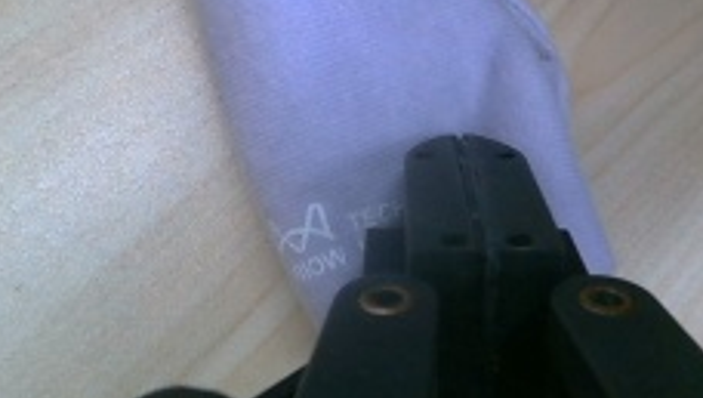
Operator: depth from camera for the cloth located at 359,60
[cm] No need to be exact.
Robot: 9 cm
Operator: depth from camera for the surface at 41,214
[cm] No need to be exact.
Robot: 12 cm
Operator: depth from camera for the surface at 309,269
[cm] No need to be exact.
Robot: 10 cm
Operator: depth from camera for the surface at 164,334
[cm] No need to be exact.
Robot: 12 cm
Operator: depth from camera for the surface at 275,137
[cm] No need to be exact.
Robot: 9 cm
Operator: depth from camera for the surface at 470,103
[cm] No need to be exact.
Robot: 10 cm
